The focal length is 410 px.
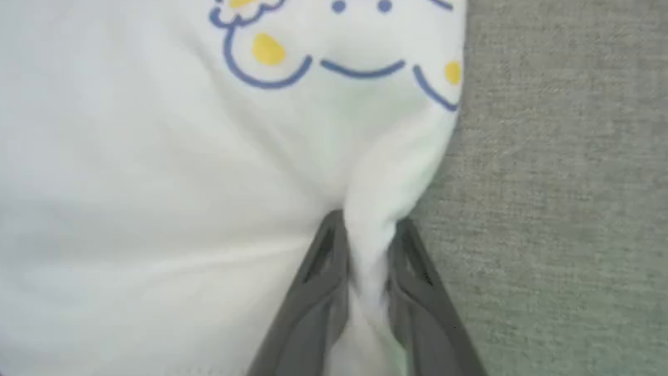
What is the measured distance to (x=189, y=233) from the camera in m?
0.102

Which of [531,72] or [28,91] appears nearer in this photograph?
[531,72]

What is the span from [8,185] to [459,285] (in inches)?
4.72

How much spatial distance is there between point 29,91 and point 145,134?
0.042 metres

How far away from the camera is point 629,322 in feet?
0.258

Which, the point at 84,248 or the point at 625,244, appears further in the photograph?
the point at 84,248

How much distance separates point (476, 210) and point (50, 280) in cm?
11.0

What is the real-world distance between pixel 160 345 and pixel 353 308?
0.167 ft

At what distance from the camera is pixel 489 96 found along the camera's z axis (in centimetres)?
9.2

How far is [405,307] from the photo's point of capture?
72 millimetres

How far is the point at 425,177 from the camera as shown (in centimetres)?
8.6

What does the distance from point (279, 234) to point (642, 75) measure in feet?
0.290

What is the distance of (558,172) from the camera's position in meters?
0.086

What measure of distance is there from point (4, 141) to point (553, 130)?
0.141 m

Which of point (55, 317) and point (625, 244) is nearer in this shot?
point (625, 244)

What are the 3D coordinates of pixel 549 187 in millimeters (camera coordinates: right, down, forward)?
(47, 0, 86)

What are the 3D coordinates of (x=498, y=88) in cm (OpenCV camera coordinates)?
(3.8, -2.3, 9.2)

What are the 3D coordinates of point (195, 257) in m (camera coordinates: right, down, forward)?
(-0.034, 0.017, 0.102)

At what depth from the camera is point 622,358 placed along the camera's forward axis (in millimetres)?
78

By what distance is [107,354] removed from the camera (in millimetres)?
104

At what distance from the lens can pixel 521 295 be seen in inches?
3.34
